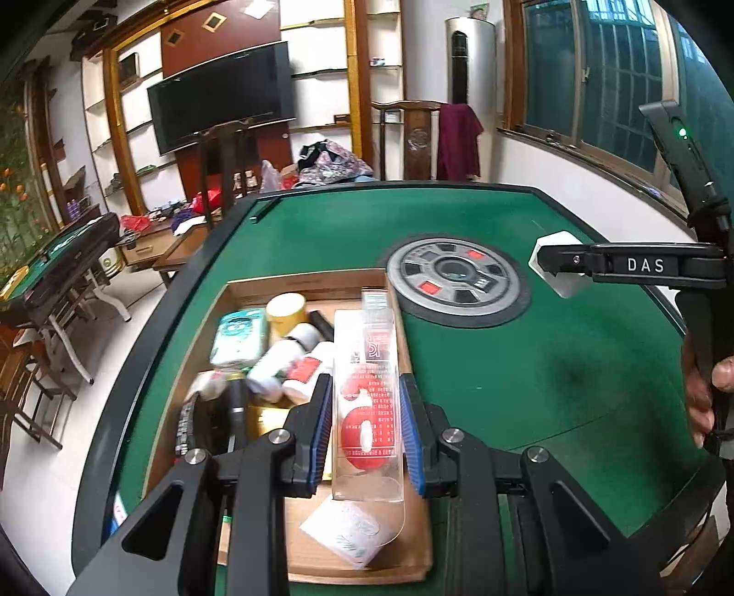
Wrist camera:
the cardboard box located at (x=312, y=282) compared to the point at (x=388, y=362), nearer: The point at (x=388, y=362)
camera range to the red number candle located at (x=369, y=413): 0.106 metres
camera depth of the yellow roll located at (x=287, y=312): 0.276 metres
